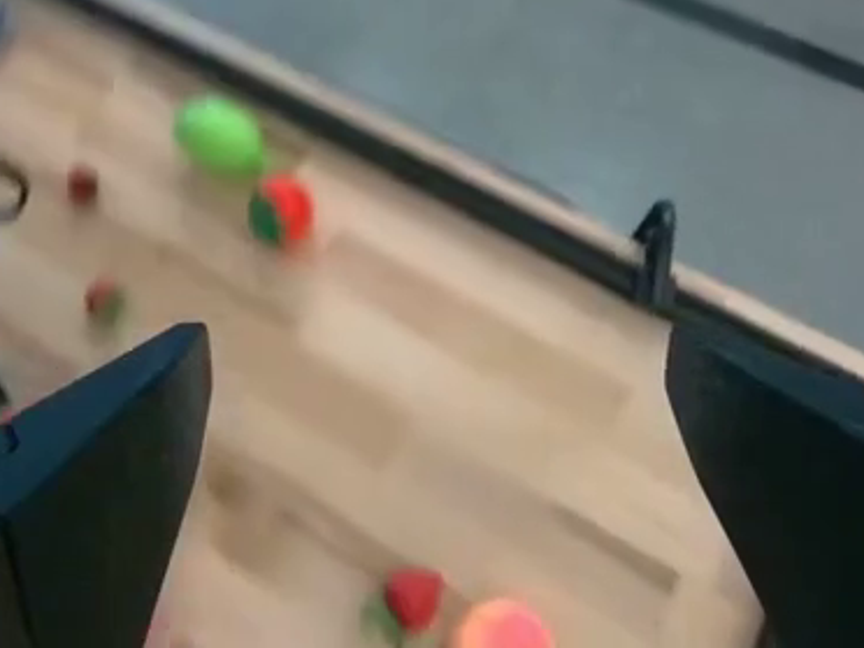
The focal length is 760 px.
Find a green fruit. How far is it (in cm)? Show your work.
Location: (219, 135)
Edges: (177, 137), (261, 137)
Span in pixels = 261 - 177 = 84 px
Real span: about 6.0 cm
Depth = focal length * real span / span in pixels = 760 * 6.0 / 84 = 54.3 cm
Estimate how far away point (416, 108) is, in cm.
161.4
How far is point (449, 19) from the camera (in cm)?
172.9
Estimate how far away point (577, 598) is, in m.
0.43
